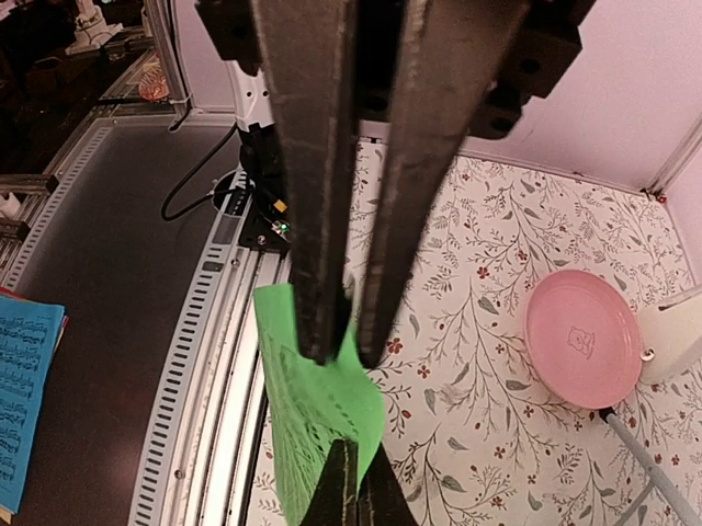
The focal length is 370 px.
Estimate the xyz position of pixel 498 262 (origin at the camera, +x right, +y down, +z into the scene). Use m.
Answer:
(0.205, 0.002, 0.500)

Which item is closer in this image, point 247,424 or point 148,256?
point 247,424

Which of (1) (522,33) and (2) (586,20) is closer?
(1) (522,33)

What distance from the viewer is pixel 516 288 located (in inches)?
18.89

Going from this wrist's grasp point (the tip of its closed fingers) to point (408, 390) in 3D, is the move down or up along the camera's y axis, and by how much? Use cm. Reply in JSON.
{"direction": "down", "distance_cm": 9.5}

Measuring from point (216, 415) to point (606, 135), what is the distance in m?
0.798

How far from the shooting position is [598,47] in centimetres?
44.9

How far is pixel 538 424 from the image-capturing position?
15.01 inches

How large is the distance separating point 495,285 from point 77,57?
51.84 inches

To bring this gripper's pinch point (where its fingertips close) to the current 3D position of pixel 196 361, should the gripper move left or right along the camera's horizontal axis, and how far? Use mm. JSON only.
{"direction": "left", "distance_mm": 186}

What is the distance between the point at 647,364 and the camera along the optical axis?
39.2cm

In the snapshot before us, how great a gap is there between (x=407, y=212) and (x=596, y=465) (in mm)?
486

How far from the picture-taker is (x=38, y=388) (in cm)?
35.7

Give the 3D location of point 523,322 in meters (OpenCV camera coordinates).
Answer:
(0.210, 0.076, 0.425)

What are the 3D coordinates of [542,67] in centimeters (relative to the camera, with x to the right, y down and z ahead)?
(5.4, -5.5, 8.7)

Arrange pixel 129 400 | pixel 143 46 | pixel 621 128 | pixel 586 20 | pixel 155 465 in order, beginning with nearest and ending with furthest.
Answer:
1. pixel 155 465
2. pixel 129 400
3. pixel 586 20
4. pixel 621 128
5. pixel 143 46

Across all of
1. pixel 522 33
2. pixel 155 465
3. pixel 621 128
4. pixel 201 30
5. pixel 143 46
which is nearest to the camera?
pixel 522 33

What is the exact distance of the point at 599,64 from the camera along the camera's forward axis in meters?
0.473

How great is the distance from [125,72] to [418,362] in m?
0.985

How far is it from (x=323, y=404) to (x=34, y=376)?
0.520m

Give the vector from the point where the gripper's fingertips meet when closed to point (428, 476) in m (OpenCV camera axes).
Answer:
(0.080, 0.179, 0.259)

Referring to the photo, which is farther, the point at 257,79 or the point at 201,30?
the point at 201,30

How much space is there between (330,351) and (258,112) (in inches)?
14.77

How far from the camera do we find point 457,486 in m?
0.345

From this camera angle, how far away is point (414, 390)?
40.4cm

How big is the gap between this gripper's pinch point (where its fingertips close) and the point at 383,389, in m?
0.326

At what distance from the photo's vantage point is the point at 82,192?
0.546 m
